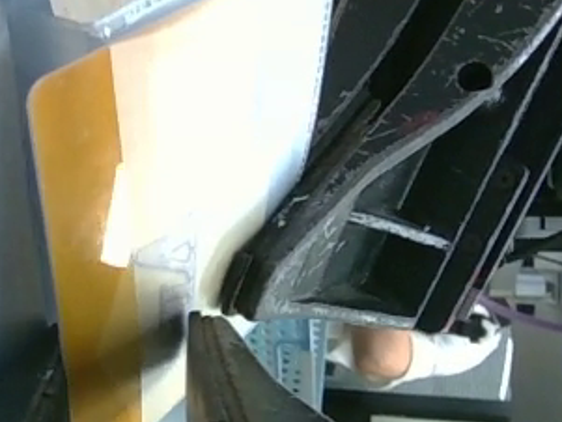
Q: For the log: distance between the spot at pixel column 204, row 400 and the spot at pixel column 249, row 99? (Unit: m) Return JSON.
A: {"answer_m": 0.05}
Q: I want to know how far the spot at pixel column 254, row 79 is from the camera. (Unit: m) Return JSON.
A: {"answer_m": 0.13}
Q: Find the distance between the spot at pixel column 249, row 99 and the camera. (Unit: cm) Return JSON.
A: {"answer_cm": 13}
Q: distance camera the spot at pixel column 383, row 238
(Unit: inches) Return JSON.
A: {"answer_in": 8}
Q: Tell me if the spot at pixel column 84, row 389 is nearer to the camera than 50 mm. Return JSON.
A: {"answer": false}
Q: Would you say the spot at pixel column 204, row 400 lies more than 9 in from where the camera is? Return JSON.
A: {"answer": false}
